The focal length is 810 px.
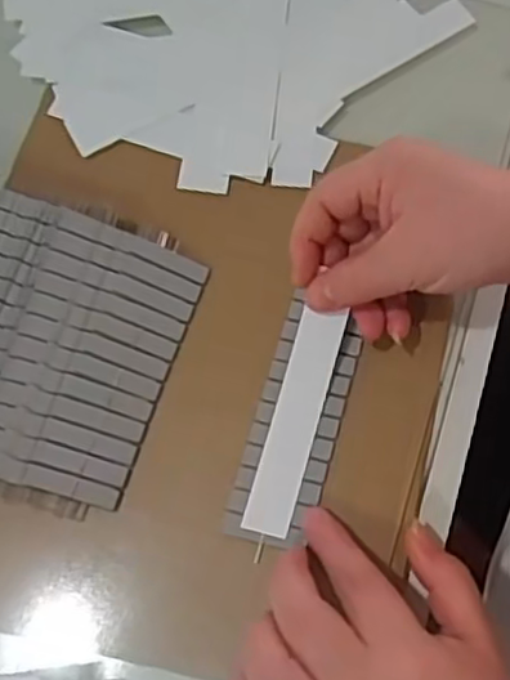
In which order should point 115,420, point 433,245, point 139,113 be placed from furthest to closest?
point 139,113 → point 115,420 → point 433,245

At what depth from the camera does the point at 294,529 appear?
367mm

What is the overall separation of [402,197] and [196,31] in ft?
0.621

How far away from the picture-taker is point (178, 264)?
1.344 ft

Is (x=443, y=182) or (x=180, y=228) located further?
(x=180, y=228)

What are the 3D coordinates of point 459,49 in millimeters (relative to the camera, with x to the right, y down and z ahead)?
(118, -167, 450)

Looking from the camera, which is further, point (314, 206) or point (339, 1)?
point (339, 1)

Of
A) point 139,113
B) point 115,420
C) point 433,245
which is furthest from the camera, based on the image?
point 139,113

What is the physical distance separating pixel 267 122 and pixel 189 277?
3.85 inches

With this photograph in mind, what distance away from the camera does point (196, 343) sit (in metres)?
0.403

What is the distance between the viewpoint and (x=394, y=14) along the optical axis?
458mm

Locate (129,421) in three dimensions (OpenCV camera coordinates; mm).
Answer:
(-56, 37, 388)

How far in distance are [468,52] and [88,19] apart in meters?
0.218

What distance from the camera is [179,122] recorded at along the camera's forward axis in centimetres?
44.6

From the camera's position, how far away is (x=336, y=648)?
31.4 cm

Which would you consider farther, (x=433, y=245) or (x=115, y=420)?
(x=115, y=420)

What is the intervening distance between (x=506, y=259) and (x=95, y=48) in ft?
0.875

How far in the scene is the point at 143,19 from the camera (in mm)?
468

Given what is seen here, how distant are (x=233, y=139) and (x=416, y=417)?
178 mm

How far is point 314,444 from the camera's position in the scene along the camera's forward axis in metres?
0.379

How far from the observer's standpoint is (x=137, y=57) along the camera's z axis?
46.0 centimetres

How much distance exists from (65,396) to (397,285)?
158mm

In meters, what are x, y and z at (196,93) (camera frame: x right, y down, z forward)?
(-0.031, -0.137, 0.449)
